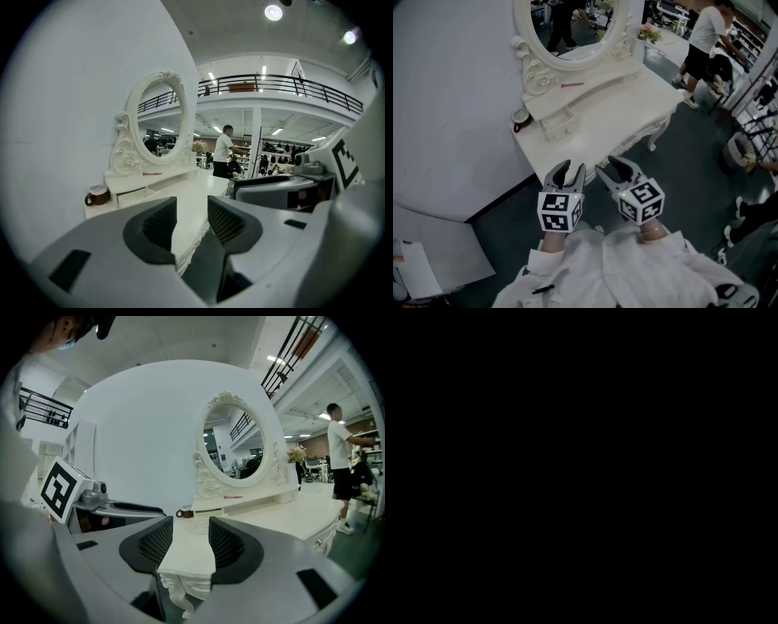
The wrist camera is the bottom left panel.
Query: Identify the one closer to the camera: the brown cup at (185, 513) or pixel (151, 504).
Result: the brown cup at (185, 513)
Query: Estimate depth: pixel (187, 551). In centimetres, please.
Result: 27.9 centimetres
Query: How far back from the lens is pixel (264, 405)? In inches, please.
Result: 21.3 inches
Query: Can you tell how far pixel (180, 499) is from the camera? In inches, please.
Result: 25.0 inches
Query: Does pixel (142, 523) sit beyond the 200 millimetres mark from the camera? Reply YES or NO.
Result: NO
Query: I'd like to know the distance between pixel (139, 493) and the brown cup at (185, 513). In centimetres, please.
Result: 41.0 centimetres
